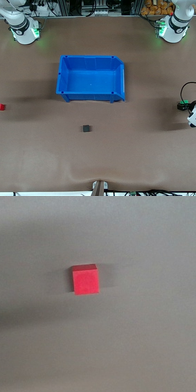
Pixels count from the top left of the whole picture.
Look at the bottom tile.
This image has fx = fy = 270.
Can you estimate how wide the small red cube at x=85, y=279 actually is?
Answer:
I'd put it at 3.6 centimetres.
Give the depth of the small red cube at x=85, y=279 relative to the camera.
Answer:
Its depth is about 37.8 centimetres.
